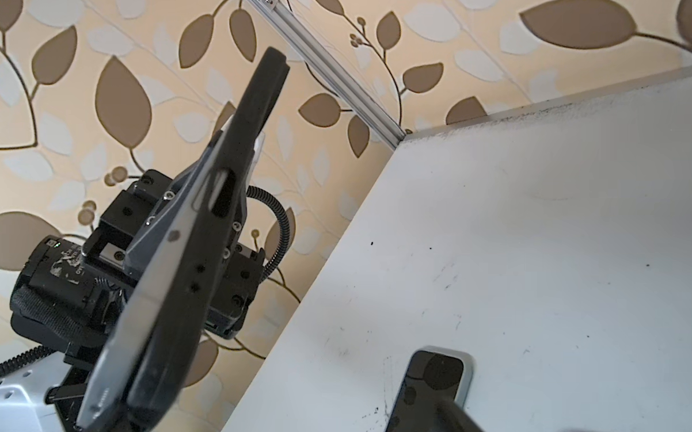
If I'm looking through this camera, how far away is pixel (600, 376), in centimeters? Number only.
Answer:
34.1
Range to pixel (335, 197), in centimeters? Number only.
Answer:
87.1
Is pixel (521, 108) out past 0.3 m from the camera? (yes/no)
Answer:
yes
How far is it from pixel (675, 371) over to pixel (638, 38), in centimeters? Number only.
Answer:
34.9
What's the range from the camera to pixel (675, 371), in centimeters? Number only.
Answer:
31.3
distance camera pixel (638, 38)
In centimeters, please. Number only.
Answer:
48.7
